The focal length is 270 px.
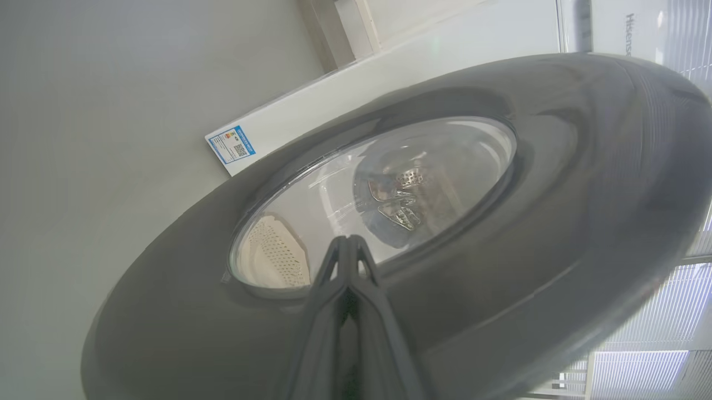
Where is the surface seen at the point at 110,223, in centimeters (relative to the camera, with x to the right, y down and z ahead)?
(-44.2, 1.5, 46.7)

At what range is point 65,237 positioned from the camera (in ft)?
1.33

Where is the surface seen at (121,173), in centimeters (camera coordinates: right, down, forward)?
(-45.2, -7.8, 50.0)

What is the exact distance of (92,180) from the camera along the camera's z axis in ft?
1.50

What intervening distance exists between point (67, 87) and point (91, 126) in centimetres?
7.6

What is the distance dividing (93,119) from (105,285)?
307mm

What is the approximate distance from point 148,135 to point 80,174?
158 mm

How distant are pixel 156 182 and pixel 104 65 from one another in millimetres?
249

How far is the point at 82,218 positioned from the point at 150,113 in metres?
0.27

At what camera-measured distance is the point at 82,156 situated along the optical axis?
0.45 metres

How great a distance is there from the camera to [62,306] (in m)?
0.38

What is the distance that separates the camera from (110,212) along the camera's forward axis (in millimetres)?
471

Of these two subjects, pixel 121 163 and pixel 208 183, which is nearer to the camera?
pixel 121 163

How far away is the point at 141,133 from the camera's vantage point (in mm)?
548

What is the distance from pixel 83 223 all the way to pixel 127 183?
0.348ft

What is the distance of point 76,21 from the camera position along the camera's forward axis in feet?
1.56

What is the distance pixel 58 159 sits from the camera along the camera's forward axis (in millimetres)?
418

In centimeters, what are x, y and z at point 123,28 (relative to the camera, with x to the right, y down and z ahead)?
(-51.4, -40.9, 55.5)

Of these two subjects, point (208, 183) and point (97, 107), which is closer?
point (97, 107)

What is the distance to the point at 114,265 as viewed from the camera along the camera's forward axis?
1.496 ft
